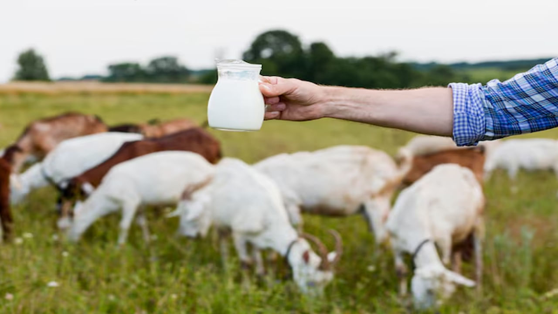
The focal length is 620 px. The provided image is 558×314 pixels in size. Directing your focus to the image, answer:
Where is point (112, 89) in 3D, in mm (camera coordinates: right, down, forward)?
(-9286, -3751, 34500)

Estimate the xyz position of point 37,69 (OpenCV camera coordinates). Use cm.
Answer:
(-1463, -527, 3756)

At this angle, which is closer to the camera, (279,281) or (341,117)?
(341,117)

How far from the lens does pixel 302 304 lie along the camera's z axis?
4.94 metres

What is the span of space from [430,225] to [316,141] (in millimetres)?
14844

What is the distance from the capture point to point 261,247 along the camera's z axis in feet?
19.9

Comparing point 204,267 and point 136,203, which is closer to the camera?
point 204,267

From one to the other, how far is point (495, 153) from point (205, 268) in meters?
9.03

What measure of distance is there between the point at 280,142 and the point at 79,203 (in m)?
11.9

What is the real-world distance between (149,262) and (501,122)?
4189mm

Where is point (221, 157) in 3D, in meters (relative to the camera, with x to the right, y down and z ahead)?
(-0.93, 0.00, 9.94)

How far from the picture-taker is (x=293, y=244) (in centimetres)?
579

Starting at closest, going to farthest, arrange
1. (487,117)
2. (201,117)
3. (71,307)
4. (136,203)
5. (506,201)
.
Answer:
(487,117)
(71,307)
(136,203)
(506,201)
(201,117)

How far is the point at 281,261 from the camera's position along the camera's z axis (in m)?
6.55

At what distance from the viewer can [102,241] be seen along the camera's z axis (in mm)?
6602

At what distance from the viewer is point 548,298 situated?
5457mm

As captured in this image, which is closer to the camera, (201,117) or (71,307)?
(71,307)

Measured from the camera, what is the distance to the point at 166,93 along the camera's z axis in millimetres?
35719

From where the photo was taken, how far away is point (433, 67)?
27.4 meters

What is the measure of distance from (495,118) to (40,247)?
4673mm

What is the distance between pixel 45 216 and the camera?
310 inches

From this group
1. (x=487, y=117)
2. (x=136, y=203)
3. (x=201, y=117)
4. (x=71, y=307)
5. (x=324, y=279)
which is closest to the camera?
(x=487, y=117)

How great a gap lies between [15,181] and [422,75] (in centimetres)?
2601
